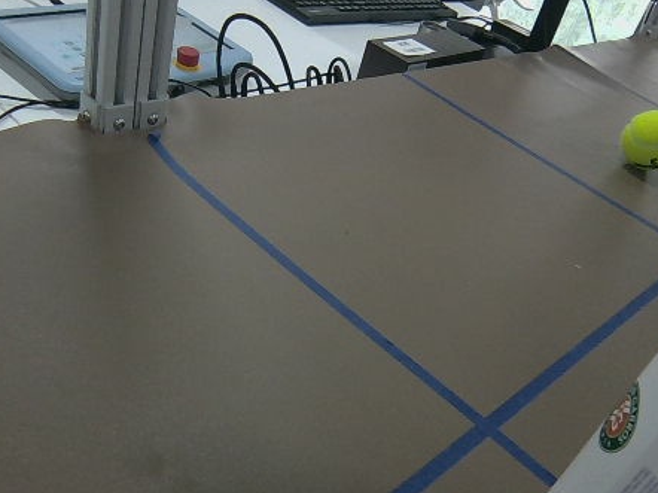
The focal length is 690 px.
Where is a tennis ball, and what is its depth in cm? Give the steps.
Pixel: (654, 139)
Endpoints: (654, 110), (654, 167)
Size in pixels = 167 - 110 = 57 px
Physical size ≈ 6.4 cm
Depth = focal length * physical size / size in pixels = 690 * 6.4 / 57 = 77.5 cm
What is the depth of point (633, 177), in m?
0.781
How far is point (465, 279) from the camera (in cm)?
53.4
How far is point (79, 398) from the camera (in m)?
0.359
